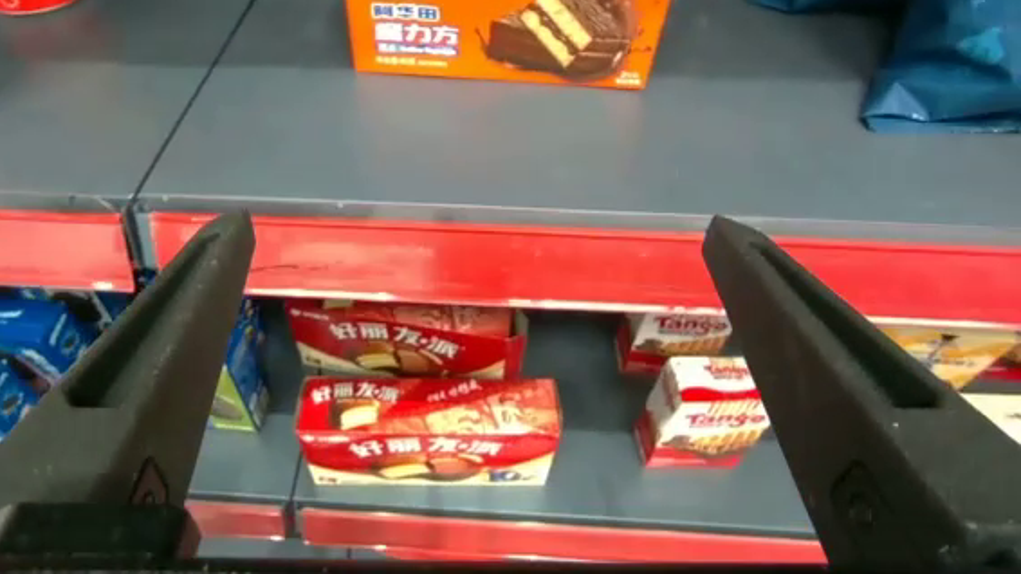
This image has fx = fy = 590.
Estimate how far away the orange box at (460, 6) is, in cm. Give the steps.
Real size ~ 17.2 cm
Edge pixels: (347, 6), (668, 6)
Apparent size = 668 - 347 = 321 px
Distance from the camera = focal length * real size / apparent size = 590 * 17.2 / 321 = 31.6 cm
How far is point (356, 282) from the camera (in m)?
0.283
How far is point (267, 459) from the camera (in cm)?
60.9
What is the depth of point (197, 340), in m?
0.093
